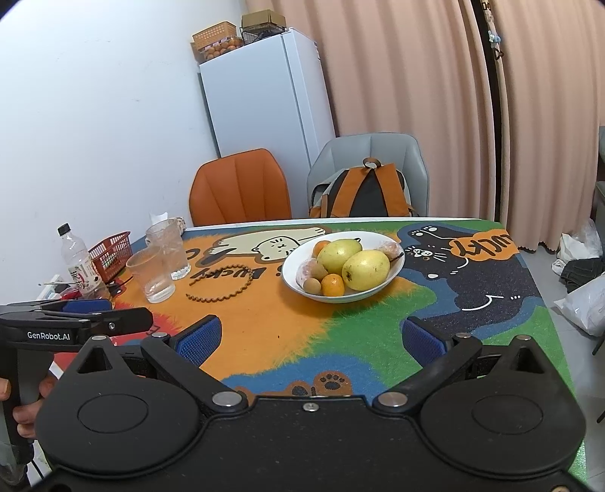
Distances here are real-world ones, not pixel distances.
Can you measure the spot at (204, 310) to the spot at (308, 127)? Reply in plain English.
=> Roughly 100.7 centimeters.
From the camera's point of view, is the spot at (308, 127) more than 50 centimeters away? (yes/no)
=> yes
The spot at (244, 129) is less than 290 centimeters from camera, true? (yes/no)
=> yes
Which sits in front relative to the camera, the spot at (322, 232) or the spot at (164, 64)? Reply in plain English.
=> The closer one is the spot at (322, 232).
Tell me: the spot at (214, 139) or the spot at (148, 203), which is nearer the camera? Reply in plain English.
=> The spot at (148, 203), it seems.
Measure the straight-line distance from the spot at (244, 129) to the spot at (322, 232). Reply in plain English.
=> roughly 90.5 centimeters
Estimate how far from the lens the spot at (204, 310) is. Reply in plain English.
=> Roughly 47.5 centimeters.
